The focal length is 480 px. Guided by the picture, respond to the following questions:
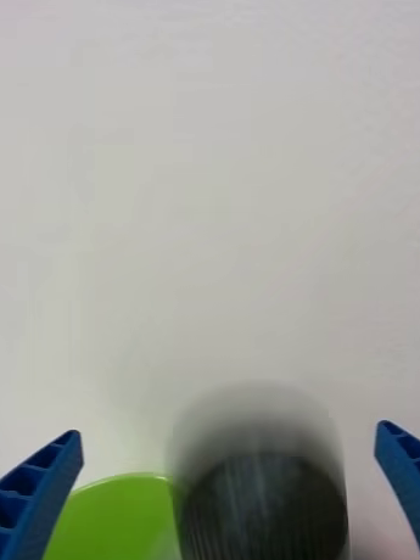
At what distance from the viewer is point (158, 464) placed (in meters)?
0.33

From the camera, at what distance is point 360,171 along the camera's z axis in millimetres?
167

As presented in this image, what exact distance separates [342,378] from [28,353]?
0.27m

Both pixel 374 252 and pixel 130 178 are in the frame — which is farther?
pixel 130 178

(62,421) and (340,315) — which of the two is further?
(62,421)

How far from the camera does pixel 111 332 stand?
0.30 meters

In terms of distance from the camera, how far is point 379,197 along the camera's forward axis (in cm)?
16.6

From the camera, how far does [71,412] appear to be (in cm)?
37.0

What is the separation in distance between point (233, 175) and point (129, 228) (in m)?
0.07

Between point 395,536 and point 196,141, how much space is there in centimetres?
20.2

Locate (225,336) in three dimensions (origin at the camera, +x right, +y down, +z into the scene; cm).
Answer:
(0.8, 2.8, 23.4)

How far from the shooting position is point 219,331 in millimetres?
236

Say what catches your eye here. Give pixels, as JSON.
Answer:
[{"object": "blurred bottle", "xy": [261, 532]}]

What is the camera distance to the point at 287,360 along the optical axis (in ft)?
0.71

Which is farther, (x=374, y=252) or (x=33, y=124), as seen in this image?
(x=33, y=124)

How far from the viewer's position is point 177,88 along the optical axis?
20.1cm

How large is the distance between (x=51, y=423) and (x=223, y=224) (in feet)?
0.90

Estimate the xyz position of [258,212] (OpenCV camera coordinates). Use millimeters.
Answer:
(20, -27, 198)
